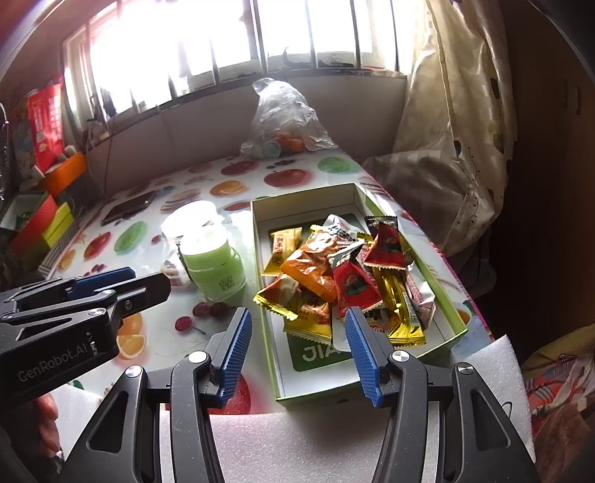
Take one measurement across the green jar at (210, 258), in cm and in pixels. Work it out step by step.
True size: about 7.5 cm
Endpoints: (195, 229), (230, 296)
Size in pixels = sqrt((230 - 195)^2 + (296 - 229)^2) = 76 px
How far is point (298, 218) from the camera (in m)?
0.31
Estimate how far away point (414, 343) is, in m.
0.16
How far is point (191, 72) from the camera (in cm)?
47.6
